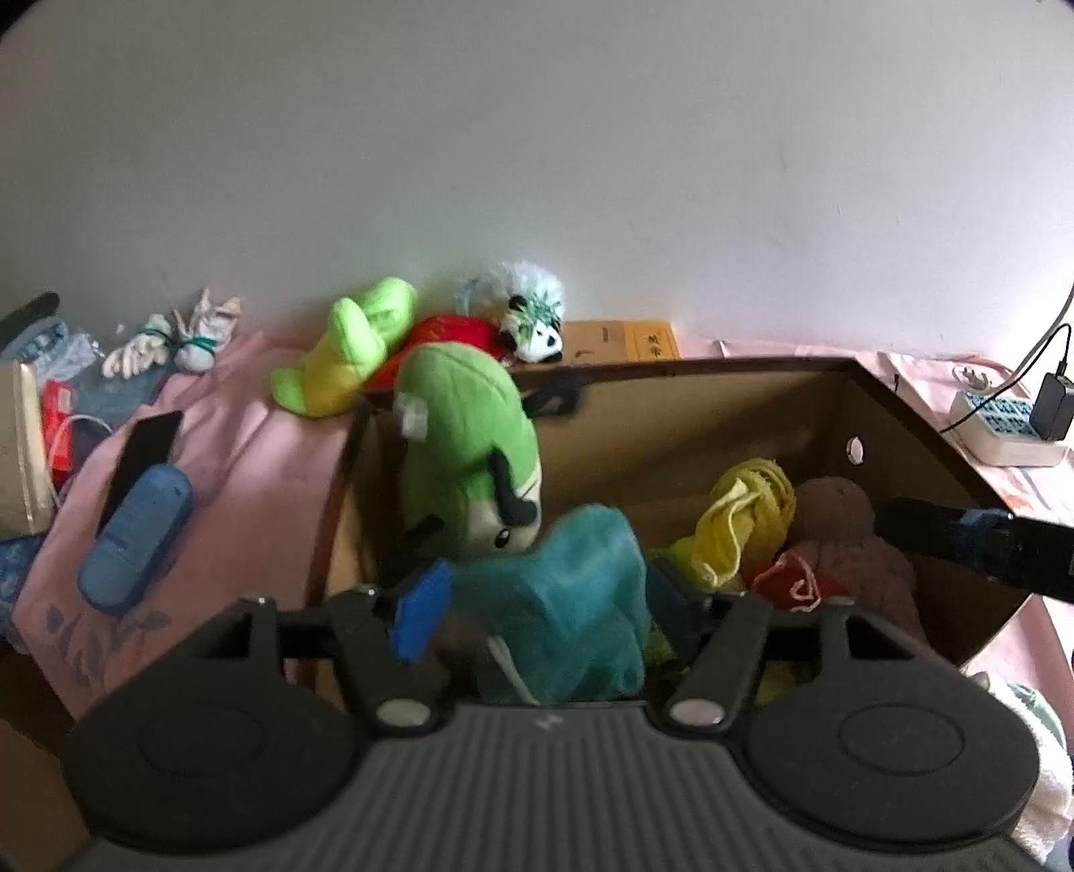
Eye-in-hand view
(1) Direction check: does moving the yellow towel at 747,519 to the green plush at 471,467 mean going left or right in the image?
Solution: Left
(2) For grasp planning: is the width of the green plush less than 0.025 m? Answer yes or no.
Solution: No
